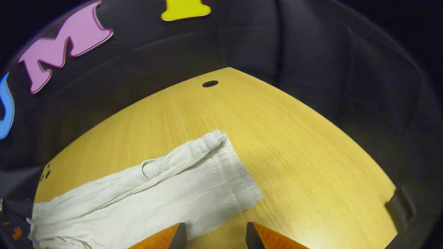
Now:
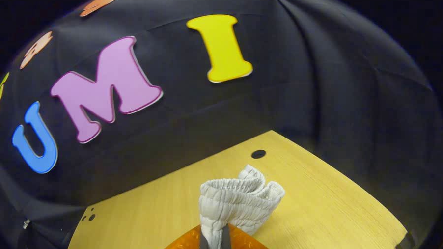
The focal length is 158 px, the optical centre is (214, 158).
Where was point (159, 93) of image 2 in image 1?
[110, 33]
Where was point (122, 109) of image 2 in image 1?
[72, 53]
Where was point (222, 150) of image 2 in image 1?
[176, 87]
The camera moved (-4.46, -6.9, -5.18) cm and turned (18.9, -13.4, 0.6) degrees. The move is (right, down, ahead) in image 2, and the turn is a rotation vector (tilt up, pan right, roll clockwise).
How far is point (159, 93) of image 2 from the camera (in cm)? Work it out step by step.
In image 1: (110, 33)
Lens distortion: too large to triangulate
Depth ~ 44.6 cm
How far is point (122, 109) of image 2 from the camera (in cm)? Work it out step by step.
In image 1: (72, 53)
Lens distortion: too large to triangulate
Depth ~ 42.8 cm
